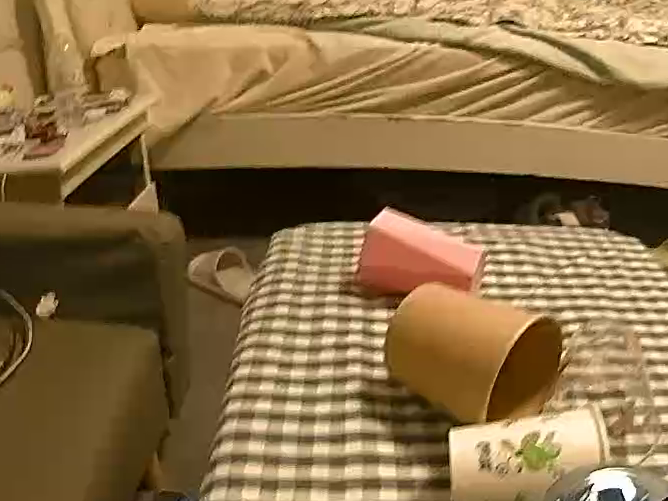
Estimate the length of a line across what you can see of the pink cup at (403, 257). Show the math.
True span ≈ 10.1 cm
Edge pixels: (363, 243), (478, 284)
Span in the image = sqrt((478 - 363)^2 + (284 - 243)^2) = 122 px
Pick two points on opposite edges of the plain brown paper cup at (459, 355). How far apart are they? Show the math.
True span ≈ 11.7 cm
Edge pixels: (386, 334), (557, 385)
Span in the image = sqrt((557 - 386)^2 + (385 - 334)^2) = 178 px
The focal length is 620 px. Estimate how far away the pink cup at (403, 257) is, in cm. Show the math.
Distance = focal length * true span / span in the image = 620 * 10.1 / 122 = 51.3 cm
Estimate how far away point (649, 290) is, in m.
0.561
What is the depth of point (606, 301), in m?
0.542
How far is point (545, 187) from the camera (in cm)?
175.8
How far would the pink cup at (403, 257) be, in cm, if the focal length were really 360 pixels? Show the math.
Distance = focal length * true span / span in the image = 360 * 10.1 / 122 = 29.8 cm
